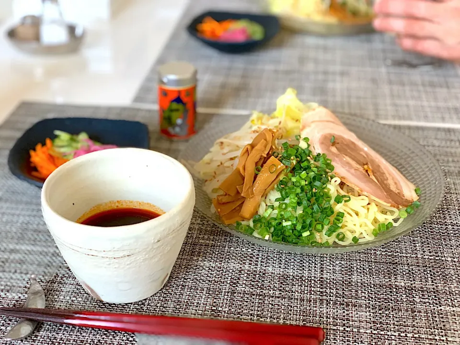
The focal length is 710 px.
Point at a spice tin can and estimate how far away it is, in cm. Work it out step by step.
Pixel: (177, 100)
Edges: (176, 61), (178, 138)
Size in the image = sqrt((178 - 176)^2 + (138 - 61)^2) = 77 px
Real size: about 7.6 cm
Depth = focal length * real size / size in the image = 710 * 7.6 / 77 = 70.1 cm
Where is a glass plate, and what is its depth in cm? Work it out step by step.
Pixel: (365, 132)
Edges: (179, 159), (443, 182)
Size in the image = sqrt((443 - 179)^2 + (182 - 159)^2) = 265 px
Real size: about 24.0 cm
Depth = focal length * real size / size in the image = 710 * 24.0 / 265 = 64.3 cm
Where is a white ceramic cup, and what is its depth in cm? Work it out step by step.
Pixel: (126, 244)
Edges: (116, 149), (123, 302)
Size in the image = sqrt((123 - 116)^2 + (302 - 149)^2) = 153 px
Real size: about 11.0 cm
Depth = focal length * real size / size in the image = 710 * 11.0 / 153 = 51.0 cm
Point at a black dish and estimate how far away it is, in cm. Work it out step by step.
Pixel: (74, 127)
Edges: (9, 154), (144, 124)
Size in the image = sqrt((144 - 9)^2 + (154 - 124)^2) = 138 px
Real size: about 13.2 cm
Depth = focal length * real size / size in the image = 710 * 13.2 / 138 = 67.9 cm
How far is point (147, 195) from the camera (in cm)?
54.6
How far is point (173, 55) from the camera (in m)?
0.912
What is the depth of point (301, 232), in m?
0.549
